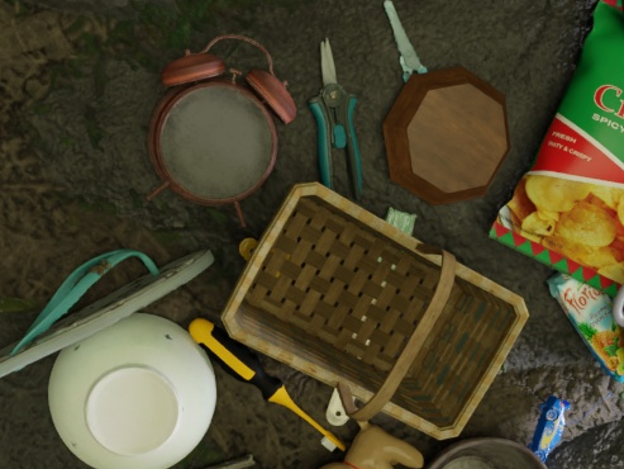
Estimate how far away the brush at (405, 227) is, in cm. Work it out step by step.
Edge pixels: (403, 211), (336, 427)
Physical span parallel to the image plane ≈ 21.5 cm
Span in the image = √((403 - 336)² + (427 - 211)²) = 226 px
Focal length ≈ 1160 px
Distance from the camera = focal length · physical span / span in the image = 1160 · 21.5 / 226 = 110.4 cm
